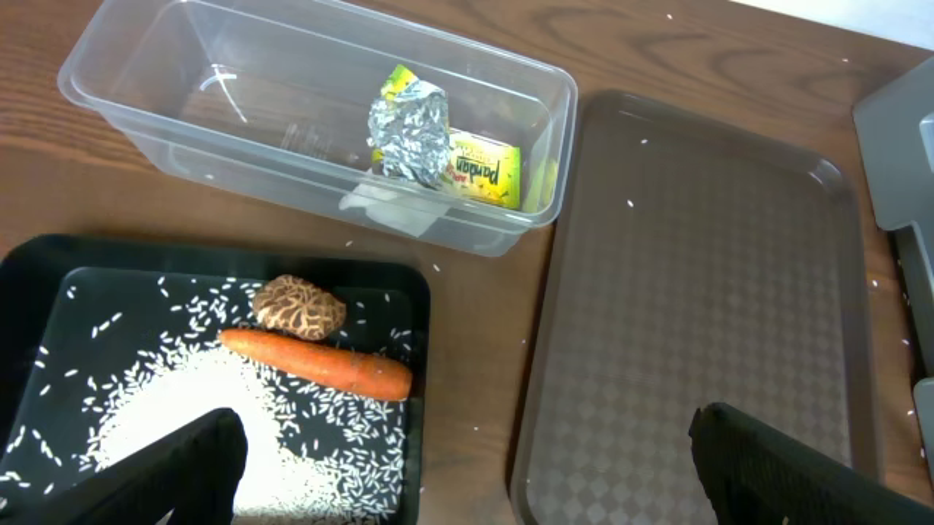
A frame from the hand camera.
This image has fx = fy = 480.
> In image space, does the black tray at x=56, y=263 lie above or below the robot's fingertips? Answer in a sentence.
The black tray at x=56, y=263 appears above the robot's fingertips in the picture.
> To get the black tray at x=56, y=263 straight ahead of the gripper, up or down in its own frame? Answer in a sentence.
You'd move down.
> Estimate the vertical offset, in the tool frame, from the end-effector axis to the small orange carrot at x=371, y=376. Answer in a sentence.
It's 13.9 cm down in the gripper's frame.
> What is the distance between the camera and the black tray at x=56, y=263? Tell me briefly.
About 32.5 cm from the camera.
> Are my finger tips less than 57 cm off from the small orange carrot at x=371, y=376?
Yes.
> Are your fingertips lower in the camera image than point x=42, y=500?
No.
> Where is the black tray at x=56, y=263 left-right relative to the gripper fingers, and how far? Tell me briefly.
Something like 28.7 cm left.
